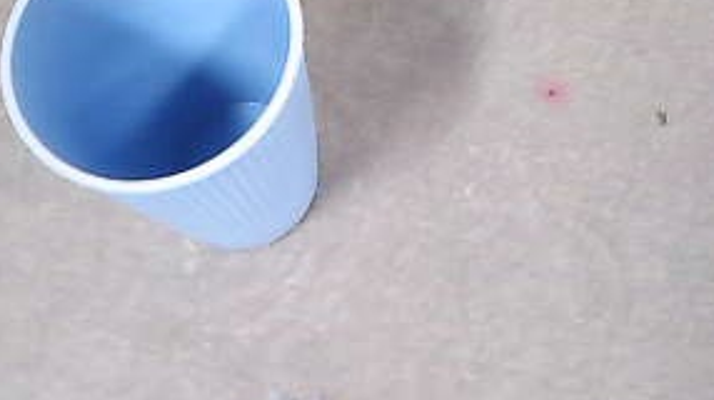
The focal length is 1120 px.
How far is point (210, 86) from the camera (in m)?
0.38
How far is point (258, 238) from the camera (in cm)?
37.7
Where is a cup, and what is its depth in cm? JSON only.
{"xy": [151, 71], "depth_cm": 36.7}
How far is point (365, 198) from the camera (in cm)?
38.7
